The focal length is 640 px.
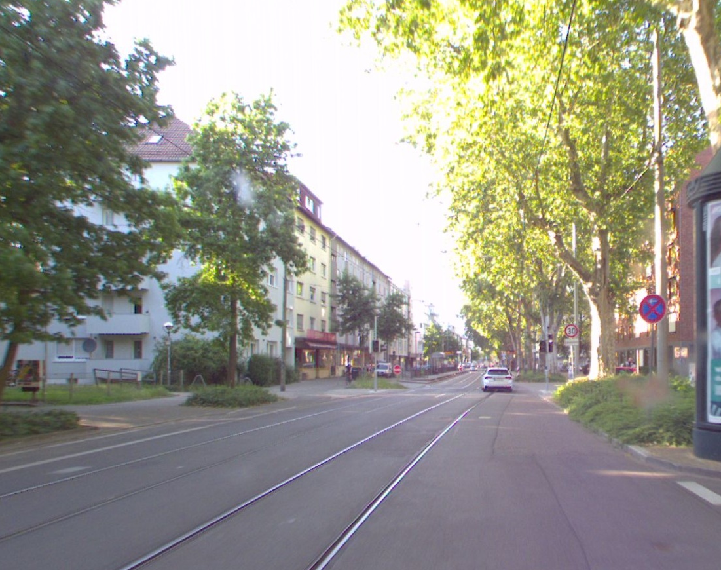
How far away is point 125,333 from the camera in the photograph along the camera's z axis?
44.2 m

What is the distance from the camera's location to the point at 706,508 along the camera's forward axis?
5979 millimetres

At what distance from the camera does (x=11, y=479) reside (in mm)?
9630

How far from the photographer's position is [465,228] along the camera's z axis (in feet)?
93.9

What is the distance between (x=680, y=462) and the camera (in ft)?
28.5

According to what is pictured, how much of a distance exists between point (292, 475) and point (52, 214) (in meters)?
12.1

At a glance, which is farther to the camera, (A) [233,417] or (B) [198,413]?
(B) [198,413]

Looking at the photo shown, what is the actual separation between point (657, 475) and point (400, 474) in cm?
367

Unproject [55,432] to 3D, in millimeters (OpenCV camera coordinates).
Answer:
(-6999, 3576, 16647)

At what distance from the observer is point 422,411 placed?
20555mm

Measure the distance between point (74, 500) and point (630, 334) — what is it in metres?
70.1

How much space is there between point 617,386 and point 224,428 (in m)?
12.4

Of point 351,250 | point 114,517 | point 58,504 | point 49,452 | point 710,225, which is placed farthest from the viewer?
point 351,250

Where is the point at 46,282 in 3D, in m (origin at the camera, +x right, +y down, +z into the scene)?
(-6.88, 0.07, 16.44)

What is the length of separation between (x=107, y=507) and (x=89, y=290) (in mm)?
12330

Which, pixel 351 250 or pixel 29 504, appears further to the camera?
pixel 351 250

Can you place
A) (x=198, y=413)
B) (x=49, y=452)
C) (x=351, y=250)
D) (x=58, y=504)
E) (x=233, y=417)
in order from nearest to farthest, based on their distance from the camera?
(x=58, y=504) → (x=49, y=452) → (x=233, y=417) → (x=198, y=413) → (x=351, y=250)

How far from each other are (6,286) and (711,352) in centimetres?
1391

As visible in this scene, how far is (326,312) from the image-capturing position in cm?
6698

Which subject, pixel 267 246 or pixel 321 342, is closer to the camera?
pixel 267 246

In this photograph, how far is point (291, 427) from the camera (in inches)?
637

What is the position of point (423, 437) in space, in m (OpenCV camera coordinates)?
(1.37, 3.19, 13.16)

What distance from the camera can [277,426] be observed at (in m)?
16.7
